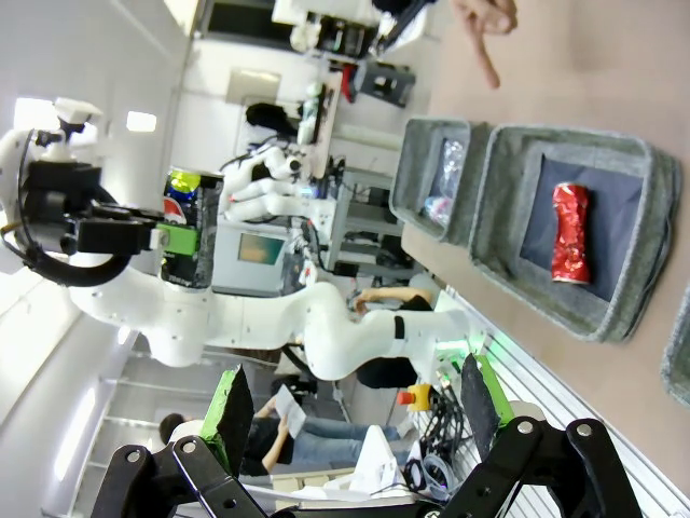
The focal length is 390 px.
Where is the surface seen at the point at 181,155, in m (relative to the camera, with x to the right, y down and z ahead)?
(-2.206, -1.538, 4.964)

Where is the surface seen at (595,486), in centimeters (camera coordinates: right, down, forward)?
(5.8, 5.0, 6.7)

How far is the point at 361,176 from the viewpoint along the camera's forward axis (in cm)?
228.3

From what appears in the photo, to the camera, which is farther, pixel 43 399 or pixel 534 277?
pixel 43 399

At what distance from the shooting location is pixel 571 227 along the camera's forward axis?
1.398 feet

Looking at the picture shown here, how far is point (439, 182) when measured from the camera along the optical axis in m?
0.84

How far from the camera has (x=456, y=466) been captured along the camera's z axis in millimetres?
880

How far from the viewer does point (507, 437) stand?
0.291 feet

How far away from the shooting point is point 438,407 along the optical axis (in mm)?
966

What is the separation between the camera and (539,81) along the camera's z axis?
0.54 metres

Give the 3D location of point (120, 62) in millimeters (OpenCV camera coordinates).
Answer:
(-1812, -1679, 2544)

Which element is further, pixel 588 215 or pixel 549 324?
pixel 549 324

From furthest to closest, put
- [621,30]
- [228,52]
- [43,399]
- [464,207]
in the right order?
[228,52] > [43,399] > [464,207] > [621,30]

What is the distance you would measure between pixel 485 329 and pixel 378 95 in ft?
9.17

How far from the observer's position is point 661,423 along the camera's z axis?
0.30 m

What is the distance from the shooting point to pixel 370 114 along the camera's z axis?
3.98 meters

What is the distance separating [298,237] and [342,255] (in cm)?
45.8

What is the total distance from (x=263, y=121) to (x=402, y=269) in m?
3.48

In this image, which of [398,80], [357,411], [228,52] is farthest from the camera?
[228,52]

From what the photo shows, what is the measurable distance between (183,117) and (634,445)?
5.56 meters

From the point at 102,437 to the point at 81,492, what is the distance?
65.2 cm

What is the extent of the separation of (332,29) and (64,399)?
180.97 inches

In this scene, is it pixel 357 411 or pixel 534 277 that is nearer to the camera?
pixel 534 277
